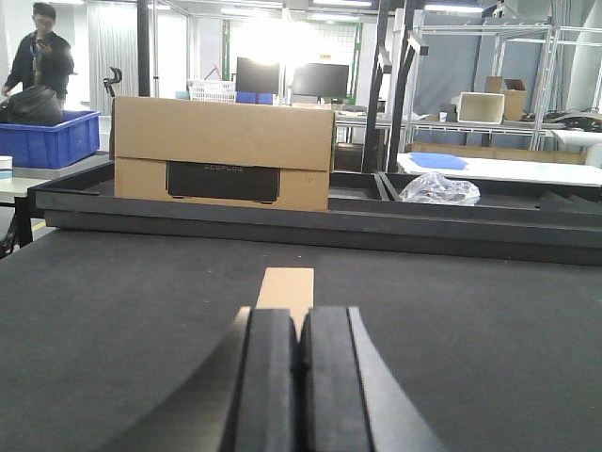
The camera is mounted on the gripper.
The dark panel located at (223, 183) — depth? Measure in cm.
~103.6 centimeters
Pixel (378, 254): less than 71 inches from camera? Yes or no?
yes
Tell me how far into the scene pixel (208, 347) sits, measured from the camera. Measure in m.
~0.628 meters
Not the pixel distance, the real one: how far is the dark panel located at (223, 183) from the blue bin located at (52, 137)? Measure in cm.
~96.6 centimeters
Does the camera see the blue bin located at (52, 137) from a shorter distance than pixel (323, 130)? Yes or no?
no
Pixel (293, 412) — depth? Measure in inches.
~3.1 inches
